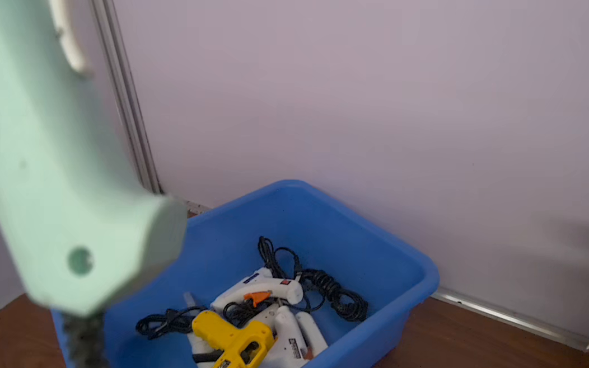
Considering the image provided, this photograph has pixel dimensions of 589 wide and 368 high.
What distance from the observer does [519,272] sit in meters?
0.51

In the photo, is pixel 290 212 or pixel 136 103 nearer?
pixel 290 212

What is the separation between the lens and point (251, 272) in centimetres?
63.4

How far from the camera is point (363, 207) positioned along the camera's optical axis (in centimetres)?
60.3

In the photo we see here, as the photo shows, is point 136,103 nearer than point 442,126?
No

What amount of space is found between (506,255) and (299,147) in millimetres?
329

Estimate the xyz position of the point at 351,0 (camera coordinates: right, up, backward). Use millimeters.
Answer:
(69, 208, -492)

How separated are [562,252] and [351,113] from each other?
12.29 inches

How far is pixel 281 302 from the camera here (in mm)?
537

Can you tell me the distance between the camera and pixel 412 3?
458mm

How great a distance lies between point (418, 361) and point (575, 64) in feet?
1.19

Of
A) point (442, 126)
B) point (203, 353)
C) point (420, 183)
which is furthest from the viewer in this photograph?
point (420, 183)

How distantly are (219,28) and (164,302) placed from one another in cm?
40.7

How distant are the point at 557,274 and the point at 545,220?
0.07 meters

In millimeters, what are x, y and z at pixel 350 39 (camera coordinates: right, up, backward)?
(72, 171, -510)

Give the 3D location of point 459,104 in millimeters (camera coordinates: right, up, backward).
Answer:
(197, 87, -474)

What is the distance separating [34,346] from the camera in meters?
0.53

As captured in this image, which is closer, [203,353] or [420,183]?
[203,353]

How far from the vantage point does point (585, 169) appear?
0.43 meters

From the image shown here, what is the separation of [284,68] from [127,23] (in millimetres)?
348

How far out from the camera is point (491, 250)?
0.52 m

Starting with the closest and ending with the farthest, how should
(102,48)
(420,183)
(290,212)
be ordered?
(420,183), (290,212), (102,48)

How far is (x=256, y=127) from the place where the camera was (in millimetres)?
652
